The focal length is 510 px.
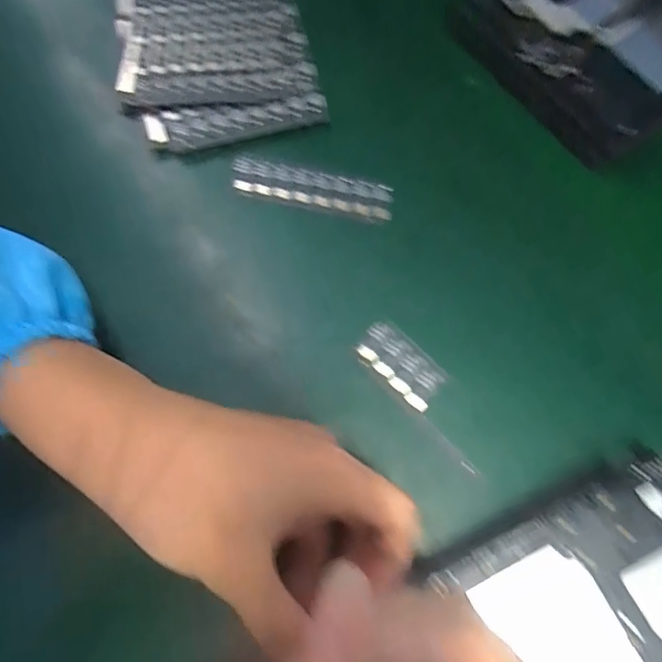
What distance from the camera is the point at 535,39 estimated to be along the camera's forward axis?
12.54 inches

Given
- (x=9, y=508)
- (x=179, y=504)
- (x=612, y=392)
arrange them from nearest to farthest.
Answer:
1. (x=179, y=504)
2. (x=9, y=508)
3. (x=612, y=392)

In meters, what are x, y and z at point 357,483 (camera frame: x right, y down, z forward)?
(0.011, 0.061, 0.207)

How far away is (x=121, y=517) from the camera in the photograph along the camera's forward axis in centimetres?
19.3

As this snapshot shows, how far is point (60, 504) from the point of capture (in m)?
0.284

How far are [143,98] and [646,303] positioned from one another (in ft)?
1.347

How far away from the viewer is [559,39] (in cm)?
31.5

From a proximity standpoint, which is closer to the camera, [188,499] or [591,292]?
[188,499]

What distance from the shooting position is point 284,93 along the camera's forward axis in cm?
32.3

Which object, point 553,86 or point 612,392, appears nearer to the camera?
point 553,86

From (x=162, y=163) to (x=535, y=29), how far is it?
0.819 ft

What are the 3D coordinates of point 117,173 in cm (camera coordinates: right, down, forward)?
(-14.2, -10.4, 34.1)

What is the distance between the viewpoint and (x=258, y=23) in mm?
338

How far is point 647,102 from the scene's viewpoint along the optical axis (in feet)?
1.017

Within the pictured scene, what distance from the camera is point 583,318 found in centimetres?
42.9

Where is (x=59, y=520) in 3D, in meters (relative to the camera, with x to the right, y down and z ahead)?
(-0.150, 0.104, 0.283)

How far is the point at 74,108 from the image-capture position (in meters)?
0.329

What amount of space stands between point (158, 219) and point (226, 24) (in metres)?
0.140

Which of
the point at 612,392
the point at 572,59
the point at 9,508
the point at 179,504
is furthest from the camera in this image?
the point at 612,392

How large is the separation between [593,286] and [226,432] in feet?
1.113

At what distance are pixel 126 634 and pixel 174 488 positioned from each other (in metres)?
0.163

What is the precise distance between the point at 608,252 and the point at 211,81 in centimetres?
31.6

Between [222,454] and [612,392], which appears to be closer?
[222,454]
